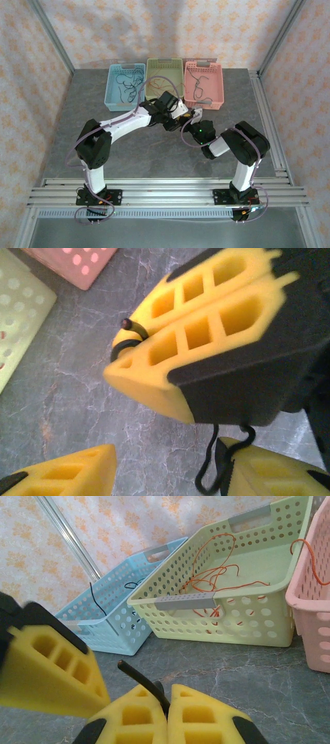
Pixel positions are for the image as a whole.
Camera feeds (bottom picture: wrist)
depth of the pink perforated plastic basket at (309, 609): 0.129 m
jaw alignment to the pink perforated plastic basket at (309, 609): 0.092 m right / 0.021 m up
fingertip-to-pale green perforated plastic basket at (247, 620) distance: 0.144 m
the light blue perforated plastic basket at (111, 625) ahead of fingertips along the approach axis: 0.181 m
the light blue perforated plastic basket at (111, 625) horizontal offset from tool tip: 0.079 m left
